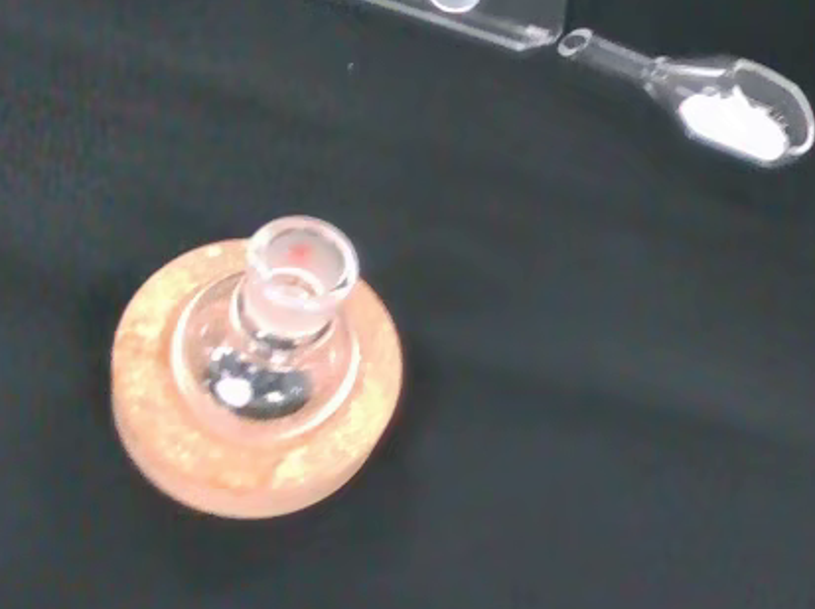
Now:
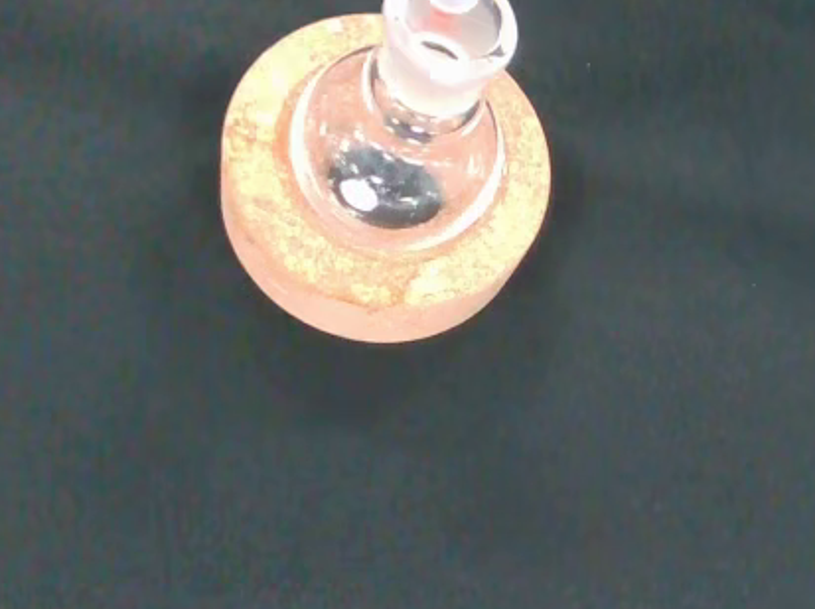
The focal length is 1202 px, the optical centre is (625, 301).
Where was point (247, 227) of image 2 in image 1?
[133, 426]
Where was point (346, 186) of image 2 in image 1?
[220, 385]
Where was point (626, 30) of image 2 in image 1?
[476, 236]
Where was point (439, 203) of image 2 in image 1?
[301, 399]
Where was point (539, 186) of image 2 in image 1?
[391, 380]
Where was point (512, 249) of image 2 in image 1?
[366, 435]
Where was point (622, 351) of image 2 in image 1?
[468, 518]
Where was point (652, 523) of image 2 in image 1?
out of view
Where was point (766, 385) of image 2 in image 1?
[597, 543]
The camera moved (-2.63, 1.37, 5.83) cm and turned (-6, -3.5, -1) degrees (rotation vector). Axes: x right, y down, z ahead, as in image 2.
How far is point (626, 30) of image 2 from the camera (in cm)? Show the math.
In image 1: (476, 236)
Lens distortion: small
With the camera's turn undone = (476, 236) rotated by (6, 3.5, 1) degrees = (551, 107)
Disparity in y = 107 − 30 = 77 px
Pixels from centre = 107 − 301 = -194 px
Depth = (focal length × move down − pixels from centre × move ahead) / disparity = (1202 × 1.37 − (-194) × 5.83) / 77 = (1646.74 − (-1131.02)) / 77 = 2777.76 / 77 = 36.1 cm
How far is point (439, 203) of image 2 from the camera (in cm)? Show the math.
In image 1: (301, 399)
Lens distortion: small
With the camera's turn undone = (301, 399) rotated by (6, 3.5, 1) degrees = (379, 267)
Disparity in y = 267 − 203 = 64 px
Pixels from centre = 267 − 301 = -34 px
Depth = (focal length × move down − pixels from centre × move ahead) / disparity = (1202 × 1.37 − (-34) × 5.83) / 64 = (1646.74 − (-198.22)) / 64 = 1844.96 / 64 = 28.8 cm
